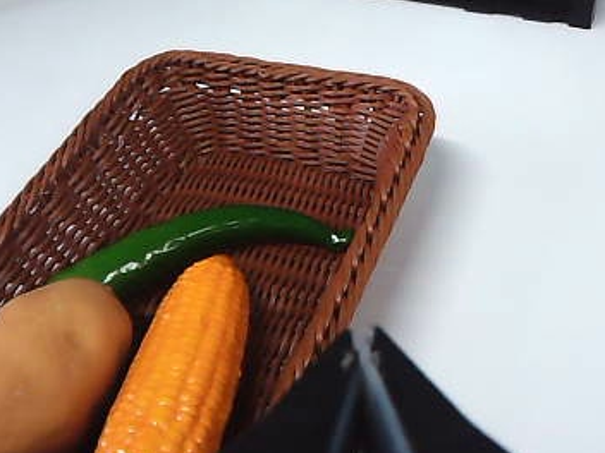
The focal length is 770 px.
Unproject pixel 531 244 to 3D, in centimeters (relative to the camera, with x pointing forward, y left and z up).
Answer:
(43.2, -13.0, -1.0)

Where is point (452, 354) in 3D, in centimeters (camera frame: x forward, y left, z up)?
(39.3, -7.7, -6.5)

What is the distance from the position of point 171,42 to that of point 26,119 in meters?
0.125

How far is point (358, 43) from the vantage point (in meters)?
0.586

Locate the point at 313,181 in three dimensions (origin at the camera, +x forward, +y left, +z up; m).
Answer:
(0.474, -0.007, 0.028)

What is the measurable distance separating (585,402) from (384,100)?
194 mm

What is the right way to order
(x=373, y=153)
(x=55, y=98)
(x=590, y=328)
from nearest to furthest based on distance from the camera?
(x=590, y=328) → (x=373, y=153) → (x=55, y=98)

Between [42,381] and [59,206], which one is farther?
[59,206]

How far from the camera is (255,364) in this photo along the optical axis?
1.280ft

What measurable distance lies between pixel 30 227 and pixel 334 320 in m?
0.180

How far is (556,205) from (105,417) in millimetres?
272

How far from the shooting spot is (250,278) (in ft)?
1.397

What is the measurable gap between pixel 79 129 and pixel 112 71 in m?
0.166

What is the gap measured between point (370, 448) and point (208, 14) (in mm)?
573

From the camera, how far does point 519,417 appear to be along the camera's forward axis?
1.197 ft

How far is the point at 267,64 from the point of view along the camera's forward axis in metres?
0.467

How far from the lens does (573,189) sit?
0.455 metres

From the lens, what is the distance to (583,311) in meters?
0.397

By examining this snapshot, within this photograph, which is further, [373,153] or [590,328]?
[373,153]

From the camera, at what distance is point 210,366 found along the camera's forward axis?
0.344m

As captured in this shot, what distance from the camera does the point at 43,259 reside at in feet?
1.396

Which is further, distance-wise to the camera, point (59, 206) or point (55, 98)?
point (55, 98)

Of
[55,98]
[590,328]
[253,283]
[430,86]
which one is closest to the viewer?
[590,328]
